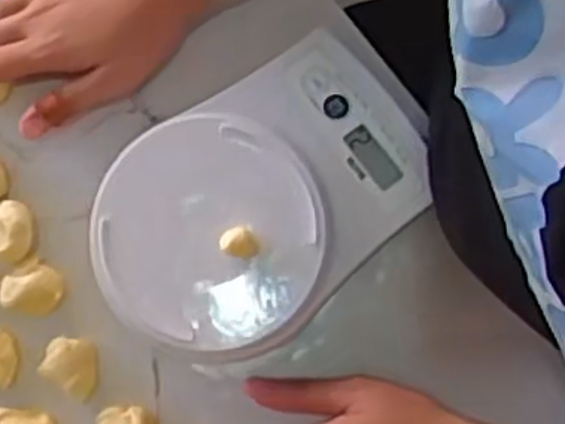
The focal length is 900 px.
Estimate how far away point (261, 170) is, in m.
0.490
